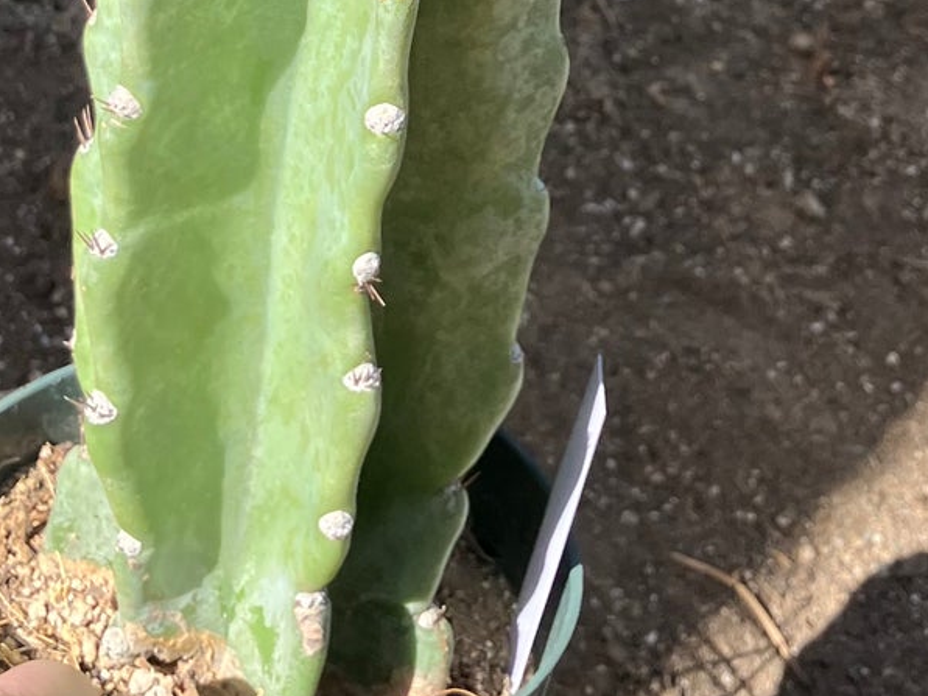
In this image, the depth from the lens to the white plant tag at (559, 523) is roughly 697 millimeters.
